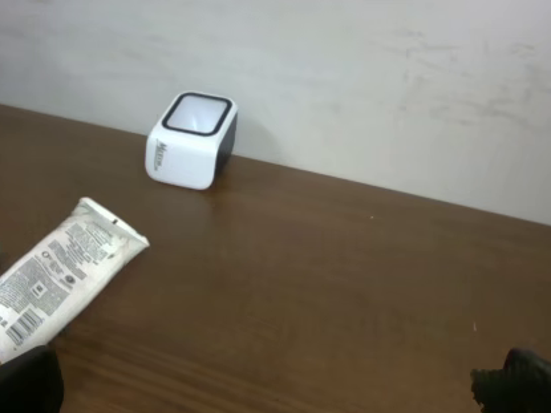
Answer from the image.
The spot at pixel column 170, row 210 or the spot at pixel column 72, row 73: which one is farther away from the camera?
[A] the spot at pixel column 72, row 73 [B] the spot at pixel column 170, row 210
[A]
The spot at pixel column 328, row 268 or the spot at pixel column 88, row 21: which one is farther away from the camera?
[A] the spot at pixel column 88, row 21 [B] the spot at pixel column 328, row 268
[A]
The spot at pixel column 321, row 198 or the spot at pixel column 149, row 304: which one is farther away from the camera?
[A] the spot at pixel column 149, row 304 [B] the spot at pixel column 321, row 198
[B]
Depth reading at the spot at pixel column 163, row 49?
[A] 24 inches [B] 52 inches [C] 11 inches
[A]
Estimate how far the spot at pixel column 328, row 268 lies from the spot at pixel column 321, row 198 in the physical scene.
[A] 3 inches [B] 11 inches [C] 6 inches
[C]
